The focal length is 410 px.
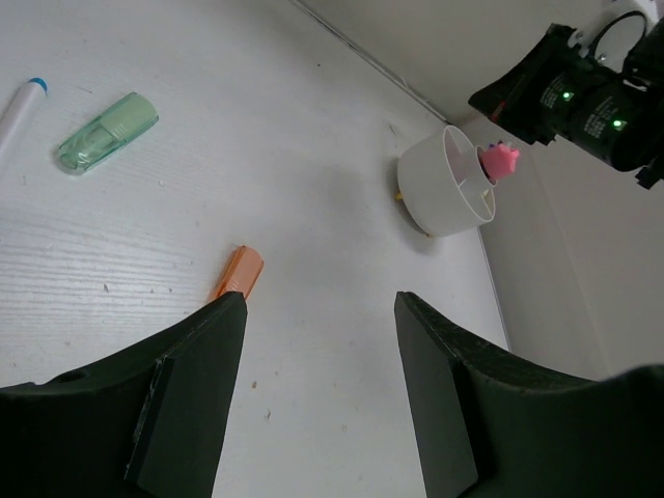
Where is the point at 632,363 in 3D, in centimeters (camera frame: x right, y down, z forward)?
(49.6, 18.1, 67.0)

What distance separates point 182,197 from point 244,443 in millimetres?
193

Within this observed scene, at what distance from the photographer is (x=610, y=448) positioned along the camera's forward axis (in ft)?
0.13

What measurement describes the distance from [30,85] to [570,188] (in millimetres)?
818

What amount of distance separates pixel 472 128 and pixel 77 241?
86.8cm

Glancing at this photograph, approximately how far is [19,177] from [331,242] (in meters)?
0.28

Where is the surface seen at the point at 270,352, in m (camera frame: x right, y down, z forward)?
(-0.054, 0.081, 0.337)

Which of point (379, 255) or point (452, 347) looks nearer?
point (452, 347)

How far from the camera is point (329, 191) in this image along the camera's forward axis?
47.1cm

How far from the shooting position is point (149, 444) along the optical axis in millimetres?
73

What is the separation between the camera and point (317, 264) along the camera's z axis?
417 millimetres

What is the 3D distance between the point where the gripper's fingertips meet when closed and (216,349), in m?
0.05

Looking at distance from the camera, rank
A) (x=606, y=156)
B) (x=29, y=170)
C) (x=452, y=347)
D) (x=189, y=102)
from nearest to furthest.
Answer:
(x=452, y=347), (x=29, y=170), (x=606, y=156), (x=189, y=102)

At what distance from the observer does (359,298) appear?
45.0 cm

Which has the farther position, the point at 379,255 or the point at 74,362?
the point at 379,255

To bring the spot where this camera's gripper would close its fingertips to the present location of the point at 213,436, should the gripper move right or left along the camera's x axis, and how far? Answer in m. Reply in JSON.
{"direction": "left", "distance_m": 0.027}

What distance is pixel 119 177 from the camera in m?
0.29

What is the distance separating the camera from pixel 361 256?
47.9cm

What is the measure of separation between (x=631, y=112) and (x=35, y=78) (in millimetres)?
420

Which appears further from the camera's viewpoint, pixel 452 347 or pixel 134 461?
pixel 452 347

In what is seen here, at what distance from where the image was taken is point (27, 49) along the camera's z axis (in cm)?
26.7

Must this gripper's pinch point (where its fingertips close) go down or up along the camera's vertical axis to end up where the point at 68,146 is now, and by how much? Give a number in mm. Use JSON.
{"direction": "up", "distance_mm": 86}

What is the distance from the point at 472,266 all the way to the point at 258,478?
54.8cm

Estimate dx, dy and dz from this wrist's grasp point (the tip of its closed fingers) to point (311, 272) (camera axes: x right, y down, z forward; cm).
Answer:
(-1.7, 0.1, 25.5)

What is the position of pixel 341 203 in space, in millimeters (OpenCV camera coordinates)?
(8, -61, 482)

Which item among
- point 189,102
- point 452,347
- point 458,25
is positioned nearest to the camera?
point 452,347

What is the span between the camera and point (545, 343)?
30.10 inches
